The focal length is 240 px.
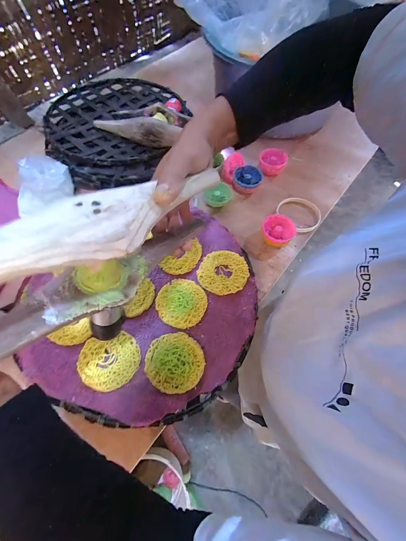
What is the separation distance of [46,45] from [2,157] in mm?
409

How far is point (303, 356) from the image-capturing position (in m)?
0.274

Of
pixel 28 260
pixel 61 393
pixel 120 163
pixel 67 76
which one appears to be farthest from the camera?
pixel 67 76

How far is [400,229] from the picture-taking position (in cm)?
22.3

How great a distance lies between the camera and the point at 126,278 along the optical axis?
21.9 cm

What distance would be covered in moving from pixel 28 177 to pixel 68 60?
63.3 centimetres

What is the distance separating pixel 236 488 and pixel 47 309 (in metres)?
1.239

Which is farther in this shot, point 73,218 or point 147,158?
point 147,158

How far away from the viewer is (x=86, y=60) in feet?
2.535

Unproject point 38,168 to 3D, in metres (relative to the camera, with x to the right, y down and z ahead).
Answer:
(-0.320, -0.199, 0.438)

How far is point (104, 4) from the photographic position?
71.5 cm

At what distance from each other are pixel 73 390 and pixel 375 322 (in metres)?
0.357

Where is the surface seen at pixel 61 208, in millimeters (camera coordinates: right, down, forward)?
(-96, -42, 153)

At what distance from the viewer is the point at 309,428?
0.215 metres

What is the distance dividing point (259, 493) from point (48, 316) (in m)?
1.314

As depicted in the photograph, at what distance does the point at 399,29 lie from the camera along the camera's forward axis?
0.705 ft

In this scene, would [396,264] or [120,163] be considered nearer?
[396,264]

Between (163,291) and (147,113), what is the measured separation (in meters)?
0.442

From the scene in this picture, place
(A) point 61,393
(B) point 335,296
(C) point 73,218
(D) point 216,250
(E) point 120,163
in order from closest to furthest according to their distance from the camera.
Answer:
1. (C) point 73,218
2. (B) point 335,296
3. (A) point 61,393
4. (D) point 216,250
5. (E) point 120,163

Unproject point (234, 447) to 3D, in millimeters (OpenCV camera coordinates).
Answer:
(137, 796, 1077)

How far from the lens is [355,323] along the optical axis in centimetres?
24.2

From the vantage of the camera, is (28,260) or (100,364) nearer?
(28,260)

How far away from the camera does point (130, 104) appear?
24.67 inches
